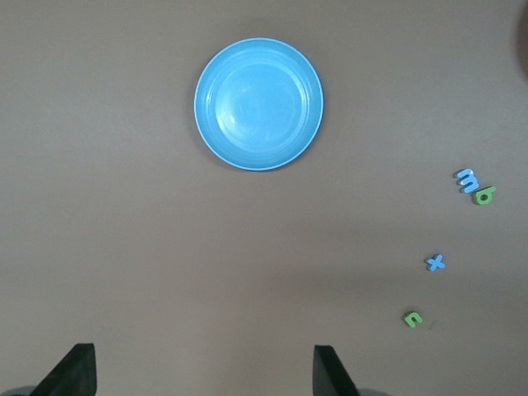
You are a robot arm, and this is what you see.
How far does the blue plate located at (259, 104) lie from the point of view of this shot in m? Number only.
0.588
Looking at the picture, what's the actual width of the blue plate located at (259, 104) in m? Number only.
0.199
